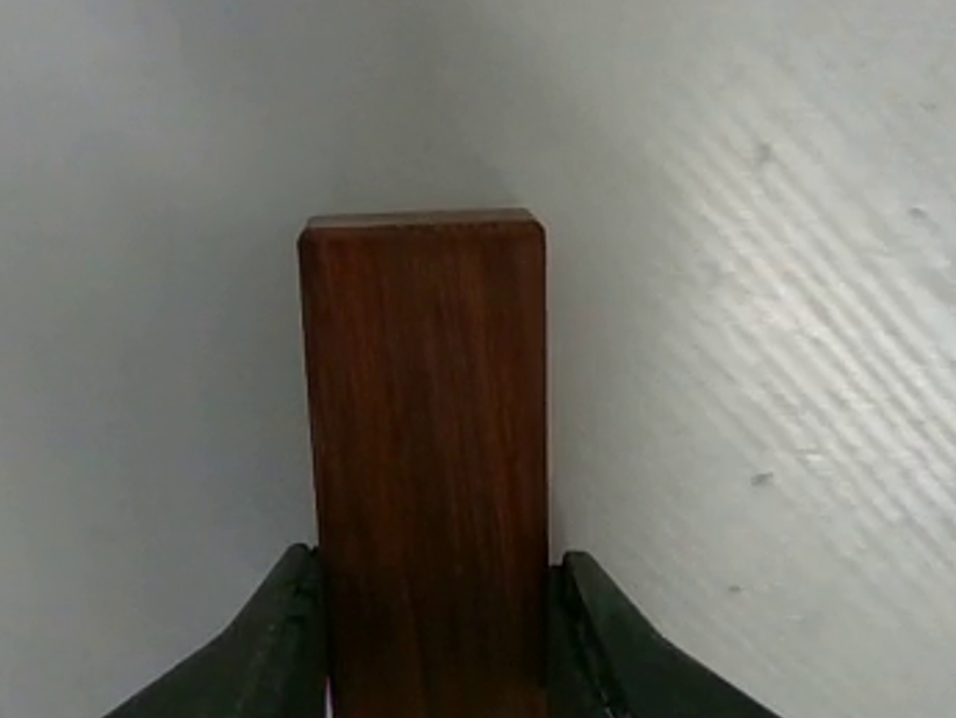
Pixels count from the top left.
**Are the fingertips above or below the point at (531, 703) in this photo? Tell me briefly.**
The fingertips appear above the point at (531, 703) in the photo.

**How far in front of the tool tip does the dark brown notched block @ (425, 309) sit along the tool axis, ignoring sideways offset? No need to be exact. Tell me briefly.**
1 centimetre.

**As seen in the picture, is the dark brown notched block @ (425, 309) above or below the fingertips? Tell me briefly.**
In the picture, the dark brown notched block @ (425, 309) is above the fingertips.

